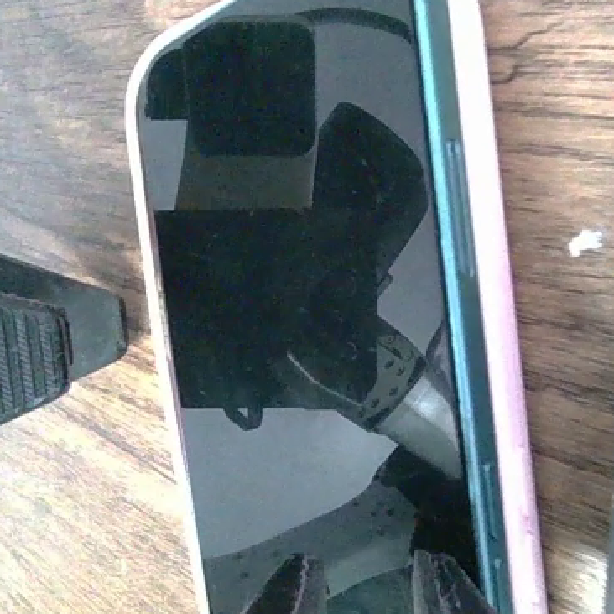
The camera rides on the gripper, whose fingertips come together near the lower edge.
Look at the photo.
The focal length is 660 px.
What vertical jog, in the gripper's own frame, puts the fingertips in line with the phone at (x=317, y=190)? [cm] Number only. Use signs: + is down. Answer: -5.0
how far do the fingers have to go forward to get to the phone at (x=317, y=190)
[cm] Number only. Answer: 4.3
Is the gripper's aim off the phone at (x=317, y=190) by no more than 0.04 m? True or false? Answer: false
